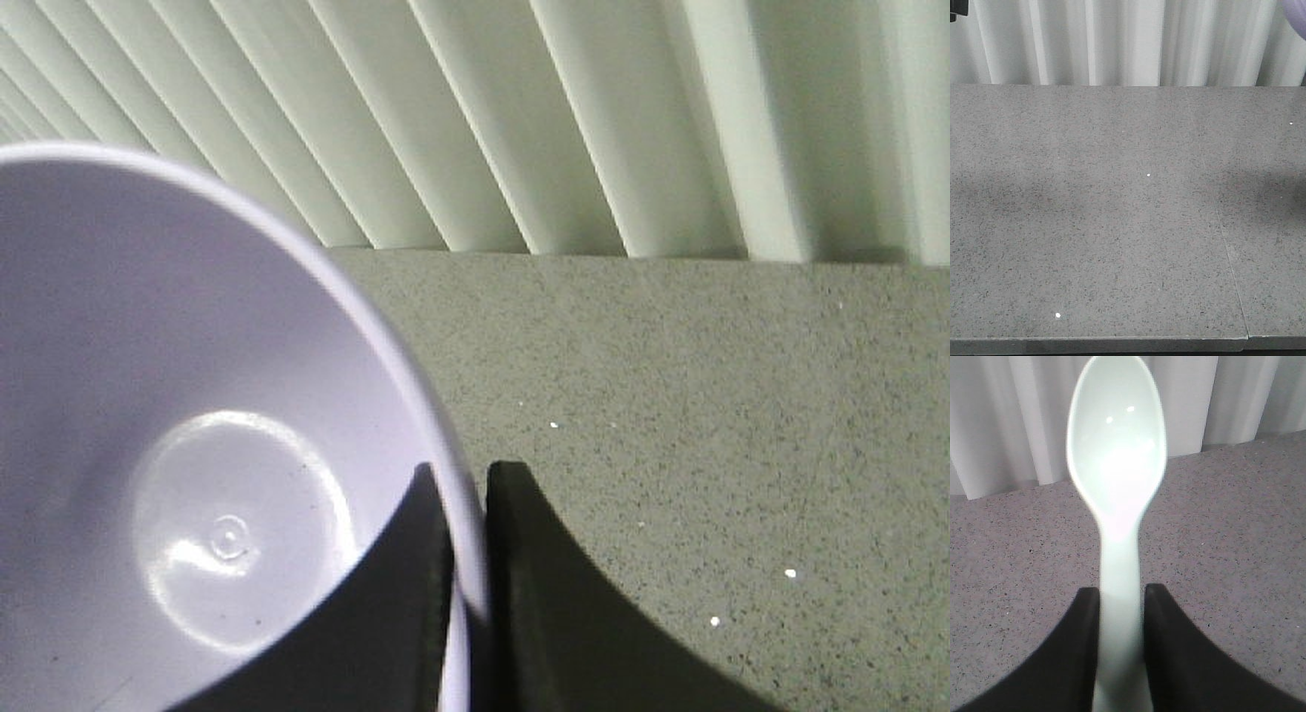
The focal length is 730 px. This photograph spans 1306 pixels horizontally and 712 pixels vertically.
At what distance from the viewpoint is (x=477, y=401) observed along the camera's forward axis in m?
0.71

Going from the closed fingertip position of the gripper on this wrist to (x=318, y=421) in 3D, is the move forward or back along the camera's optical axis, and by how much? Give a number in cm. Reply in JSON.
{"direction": "forward", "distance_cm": 4.3}

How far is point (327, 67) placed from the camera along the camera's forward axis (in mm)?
865

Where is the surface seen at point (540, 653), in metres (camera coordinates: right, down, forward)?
(0.006, 0.029, 0.068)

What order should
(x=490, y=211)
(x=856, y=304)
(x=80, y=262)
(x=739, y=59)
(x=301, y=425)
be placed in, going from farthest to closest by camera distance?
(x=490, y=211) → (x=856, y=304) → (x=739, y=59) → (x=301, y=425) → (x=80, y=262)

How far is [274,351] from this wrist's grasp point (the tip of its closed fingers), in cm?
6.3

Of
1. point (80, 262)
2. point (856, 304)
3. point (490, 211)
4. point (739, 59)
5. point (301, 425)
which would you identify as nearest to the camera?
point (80, 262)

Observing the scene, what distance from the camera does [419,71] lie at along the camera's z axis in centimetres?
77.2

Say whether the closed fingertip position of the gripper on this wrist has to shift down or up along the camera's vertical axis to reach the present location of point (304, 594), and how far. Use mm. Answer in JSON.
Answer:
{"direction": "down", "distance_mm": 29}

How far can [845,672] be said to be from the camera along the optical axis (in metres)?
0.41

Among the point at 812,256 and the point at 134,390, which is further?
the point at 812,256

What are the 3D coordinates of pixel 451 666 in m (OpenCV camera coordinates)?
(-0.004, 0.048, 0.106)

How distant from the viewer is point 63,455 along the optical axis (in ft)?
0.58

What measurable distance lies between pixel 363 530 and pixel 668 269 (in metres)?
0.63

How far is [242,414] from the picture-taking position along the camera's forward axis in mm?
171

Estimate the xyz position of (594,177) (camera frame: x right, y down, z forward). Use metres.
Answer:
(0.125, -0.164, 0.776)

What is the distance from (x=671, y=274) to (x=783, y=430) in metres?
0.23

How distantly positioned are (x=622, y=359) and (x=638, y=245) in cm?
14.5

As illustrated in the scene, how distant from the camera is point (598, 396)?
649 millimetres

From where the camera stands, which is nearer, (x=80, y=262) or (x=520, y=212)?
(x=80, y=262)

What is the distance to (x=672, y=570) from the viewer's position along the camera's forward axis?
0.50 m

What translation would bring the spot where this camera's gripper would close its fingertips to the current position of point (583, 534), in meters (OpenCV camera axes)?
(0.081, 0.120, 0.429)

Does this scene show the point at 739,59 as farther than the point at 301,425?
Yes

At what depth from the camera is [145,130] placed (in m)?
1.13

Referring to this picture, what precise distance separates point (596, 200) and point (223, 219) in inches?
27.44

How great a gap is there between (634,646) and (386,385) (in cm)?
8.0

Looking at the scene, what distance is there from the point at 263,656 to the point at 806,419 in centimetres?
54.7
